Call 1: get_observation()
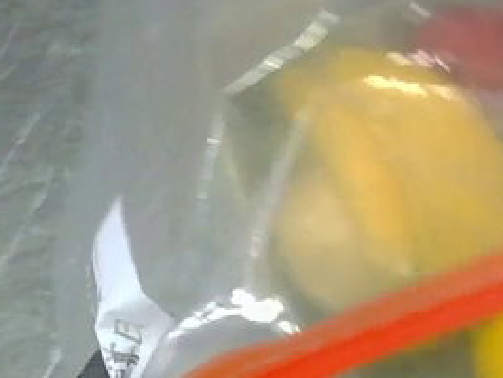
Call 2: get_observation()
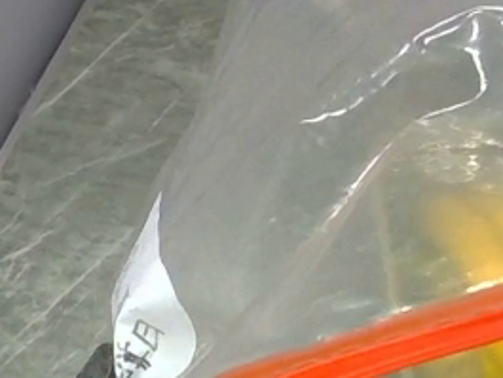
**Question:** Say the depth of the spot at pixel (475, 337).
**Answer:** 7.9 cm

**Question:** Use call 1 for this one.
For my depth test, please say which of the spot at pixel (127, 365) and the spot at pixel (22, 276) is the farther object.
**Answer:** The spot at pixel (22, 276)

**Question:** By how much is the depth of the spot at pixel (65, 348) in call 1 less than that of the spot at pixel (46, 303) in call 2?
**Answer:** 6.2 cm

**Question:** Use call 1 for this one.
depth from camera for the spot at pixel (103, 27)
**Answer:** 47.1 cm

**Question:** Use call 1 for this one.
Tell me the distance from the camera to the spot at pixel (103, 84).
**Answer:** 46.1 cm

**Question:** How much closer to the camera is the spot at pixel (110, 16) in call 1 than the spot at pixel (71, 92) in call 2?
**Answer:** 7.8 cm

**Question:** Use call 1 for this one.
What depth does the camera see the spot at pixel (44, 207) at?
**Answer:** 43.8 cm

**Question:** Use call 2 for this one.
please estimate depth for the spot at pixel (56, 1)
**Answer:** 59.3 cm

